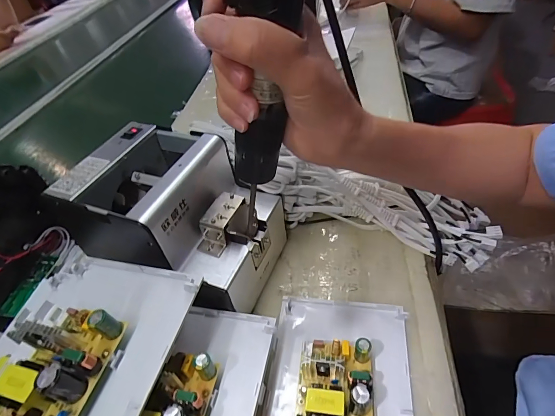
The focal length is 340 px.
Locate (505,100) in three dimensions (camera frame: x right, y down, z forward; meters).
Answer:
(0.699, -0.330, 1.038)

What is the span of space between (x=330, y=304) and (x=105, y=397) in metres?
0.21

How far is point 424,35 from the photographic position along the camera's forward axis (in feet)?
2.92

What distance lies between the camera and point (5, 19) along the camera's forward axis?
49.68 inches

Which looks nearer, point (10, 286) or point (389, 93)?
point (10, 286)

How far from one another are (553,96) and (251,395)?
82.87 inches

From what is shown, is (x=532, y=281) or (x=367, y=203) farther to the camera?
(x=532, y=281)

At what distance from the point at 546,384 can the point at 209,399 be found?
0.38 meters

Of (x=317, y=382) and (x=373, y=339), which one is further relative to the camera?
(x=373, y=339)

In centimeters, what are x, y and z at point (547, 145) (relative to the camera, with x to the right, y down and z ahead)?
(23.5, -5.5, 29.5)

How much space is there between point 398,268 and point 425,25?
767mm

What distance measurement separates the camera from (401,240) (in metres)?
0.38

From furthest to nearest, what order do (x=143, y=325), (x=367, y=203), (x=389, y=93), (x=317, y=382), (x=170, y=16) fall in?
(x=170, y=16), (x=389, y=93), (x=367, y=203), (x=317, y=382), (x=143, y=325)

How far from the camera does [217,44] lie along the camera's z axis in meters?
0.18

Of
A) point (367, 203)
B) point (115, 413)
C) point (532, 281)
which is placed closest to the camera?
point (115, 413)

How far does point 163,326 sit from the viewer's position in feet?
0.81

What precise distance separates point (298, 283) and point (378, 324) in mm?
91

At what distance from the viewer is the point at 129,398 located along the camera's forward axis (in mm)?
213

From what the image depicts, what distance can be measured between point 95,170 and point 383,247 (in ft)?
1.01

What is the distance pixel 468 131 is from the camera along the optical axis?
0.31m

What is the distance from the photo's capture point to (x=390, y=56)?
71.5 centimetres

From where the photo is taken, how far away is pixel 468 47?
86.3 centimetres

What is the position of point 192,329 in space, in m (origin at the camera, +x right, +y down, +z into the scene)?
(-0.076, 0.109, 0.304)
